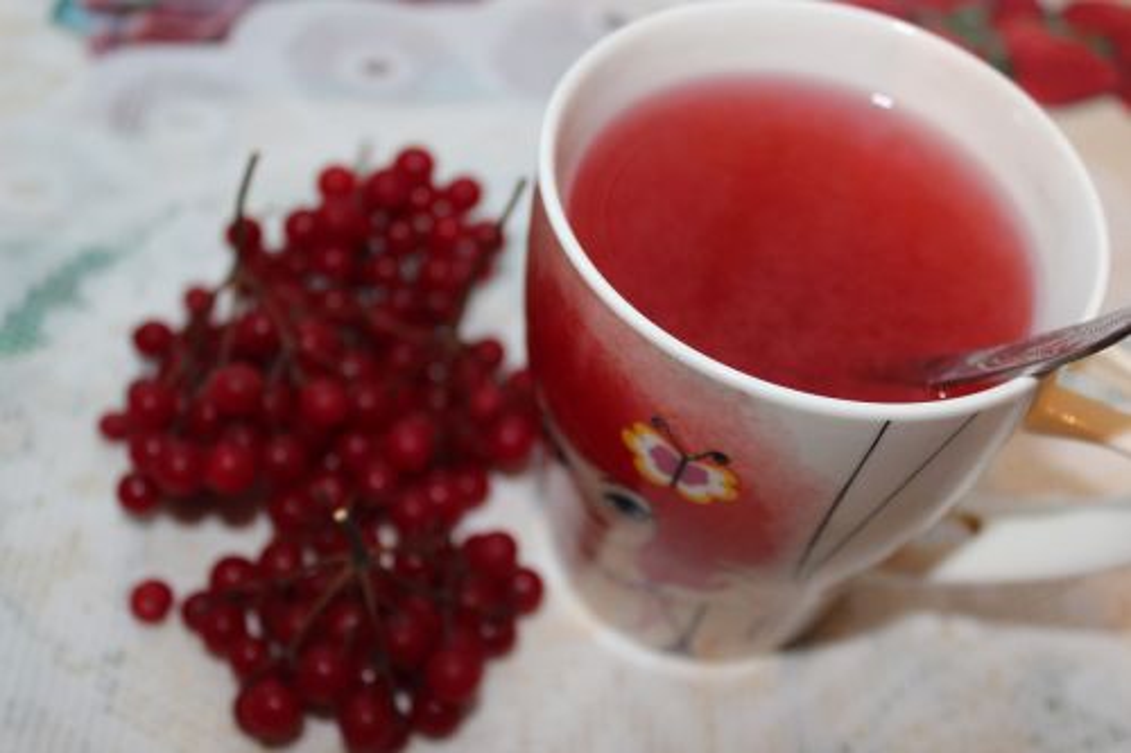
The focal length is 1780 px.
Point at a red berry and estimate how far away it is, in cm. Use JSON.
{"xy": [270, 711], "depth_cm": 24.3}
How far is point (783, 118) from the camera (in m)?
0.256
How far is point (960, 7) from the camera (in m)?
0.351
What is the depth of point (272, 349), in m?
0.276
